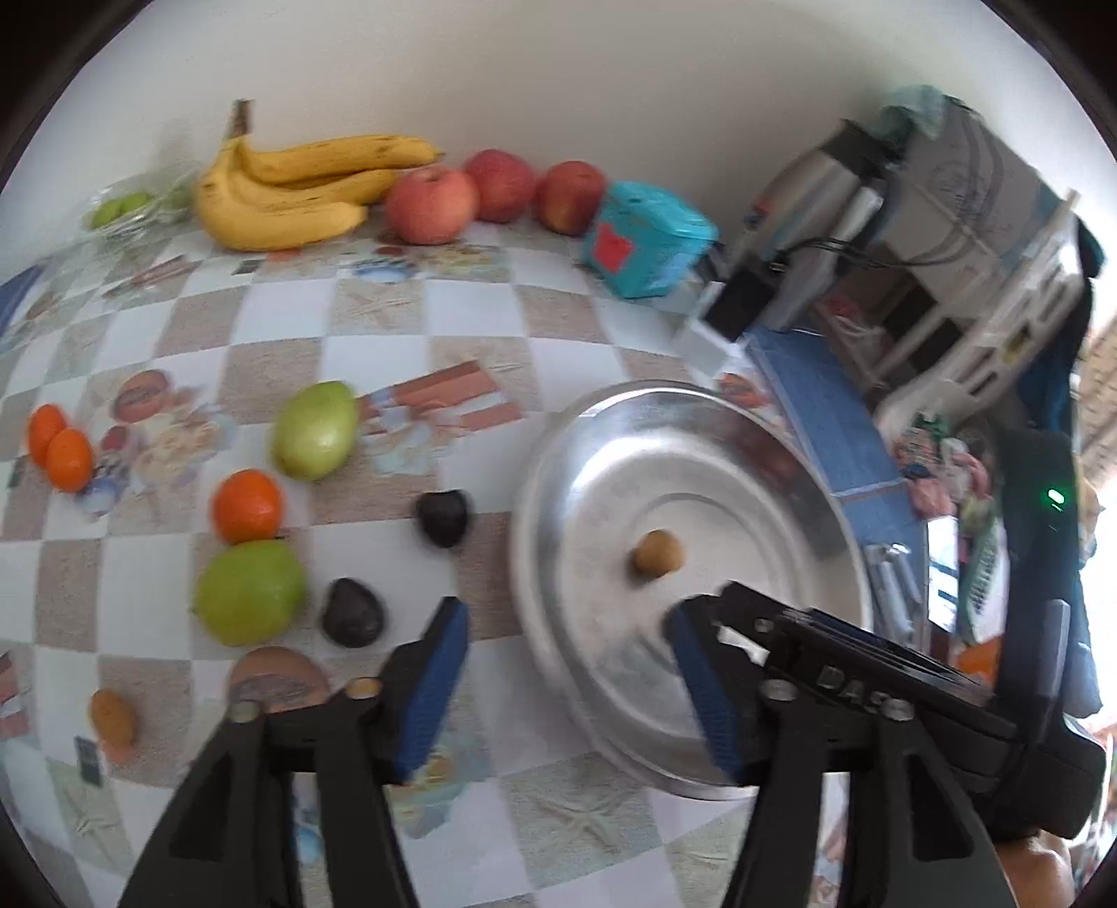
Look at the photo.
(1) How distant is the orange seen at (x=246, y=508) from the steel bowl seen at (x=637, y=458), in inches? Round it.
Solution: Approx. 8 inches
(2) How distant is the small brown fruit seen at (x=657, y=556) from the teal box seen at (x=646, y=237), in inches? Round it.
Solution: Approx. 9 inches
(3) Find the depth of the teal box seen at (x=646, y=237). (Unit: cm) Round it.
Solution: Approx. 28 centimeters
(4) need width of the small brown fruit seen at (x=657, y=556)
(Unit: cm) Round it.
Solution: Approx. 3 centimeters
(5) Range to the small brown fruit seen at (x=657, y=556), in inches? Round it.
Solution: Approx. 8 inches
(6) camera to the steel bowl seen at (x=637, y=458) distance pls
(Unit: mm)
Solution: Approx. 249 millimeters
